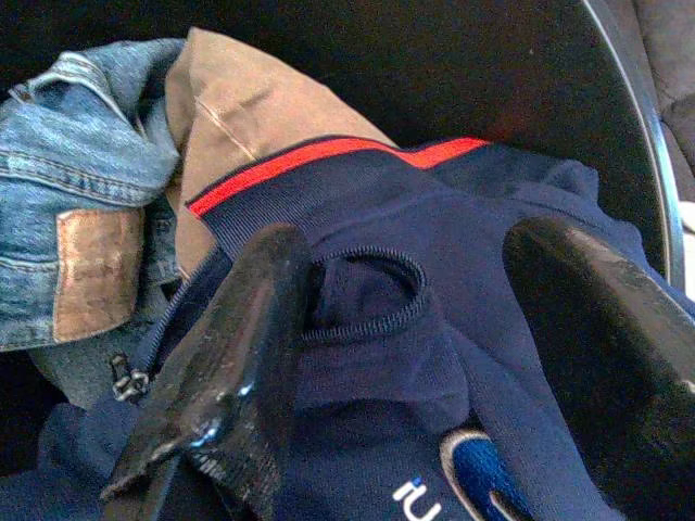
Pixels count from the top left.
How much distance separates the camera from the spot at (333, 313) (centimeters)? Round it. Somewhere near 10 centimeters.
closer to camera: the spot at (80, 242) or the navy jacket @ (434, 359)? the navy jacket @ (434, 359)
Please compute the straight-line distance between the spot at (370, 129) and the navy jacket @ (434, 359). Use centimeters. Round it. approx 12 centimeters
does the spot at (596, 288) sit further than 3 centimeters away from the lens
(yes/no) Yes.
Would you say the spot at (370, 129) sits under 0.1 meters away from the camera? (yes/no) No.
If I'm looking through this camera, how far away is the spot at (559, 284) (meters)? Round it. 0.08 meters.
